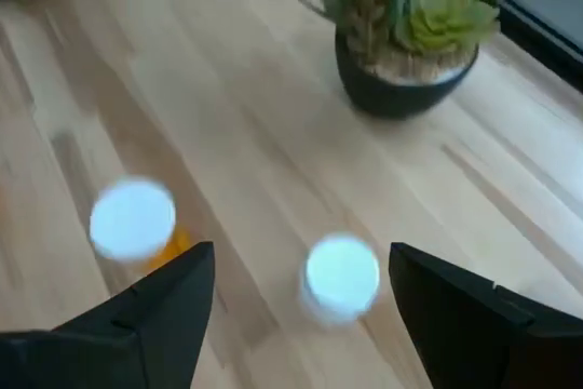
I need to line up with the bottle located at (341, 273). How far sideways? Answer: right by 2.1 centimetres
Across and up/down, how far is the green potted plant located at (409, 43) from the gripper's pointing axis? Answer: right by 8.0 centimetres; up by 6.8 centimetres
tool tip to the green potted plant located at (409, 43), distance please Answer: roughly 19.1 centimetres
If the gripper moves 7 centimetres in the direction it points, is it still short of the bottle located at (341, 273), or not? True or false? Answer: false
